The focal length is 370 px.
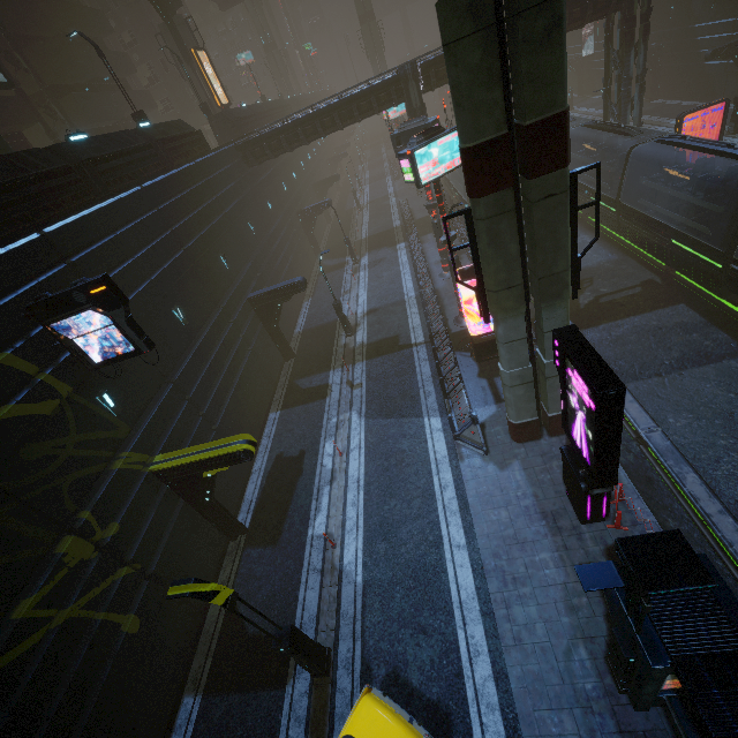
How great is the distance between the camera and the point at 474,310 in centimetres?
2150

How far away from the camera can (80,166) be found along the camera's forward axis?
43.9 feet

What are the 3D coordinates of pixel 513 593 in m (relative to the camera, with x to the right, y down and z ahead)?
(4.04, 6.27, 10.31)

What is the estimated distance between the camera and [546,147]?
311 inches

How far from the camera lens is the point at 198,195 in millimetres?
19625

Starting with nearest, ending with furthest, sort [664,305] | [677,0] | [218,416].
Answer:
[218,416], [664,305], [677,0]

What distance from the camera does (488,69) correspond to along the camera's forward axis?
7141mm

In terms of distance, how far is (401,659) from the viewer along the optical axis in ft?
32.9

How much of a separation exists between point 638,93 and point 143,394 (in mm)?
33907

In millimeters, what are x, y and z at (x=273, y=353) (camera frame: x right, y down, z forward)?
(-6099, -998, 23656)

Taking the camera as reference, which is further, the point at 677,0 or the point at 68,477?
the point at 677,0

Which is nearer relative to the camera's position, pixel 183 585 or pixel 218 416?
pixel 183 585

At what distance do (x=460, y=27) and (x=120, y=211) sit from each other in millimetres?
13200

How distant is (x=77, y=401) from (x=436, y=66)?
88.5ft

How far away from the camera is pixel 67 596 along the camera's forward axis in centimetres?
913

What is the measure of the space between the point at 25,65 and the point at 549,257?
3654 cm

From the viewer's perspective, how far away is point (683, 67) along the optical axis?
118 feet

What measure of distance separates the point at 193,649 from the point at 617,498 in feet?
47.1

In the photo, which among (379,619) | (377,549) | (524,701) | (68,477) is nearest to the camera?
(524,701)

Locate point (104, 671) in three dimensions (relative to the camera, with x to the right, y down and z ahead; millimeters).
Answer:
(-6707, 7671, 9352)

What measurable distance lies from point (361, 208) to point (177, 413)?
40.4 m

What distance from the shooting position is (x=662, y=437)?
41.2ft
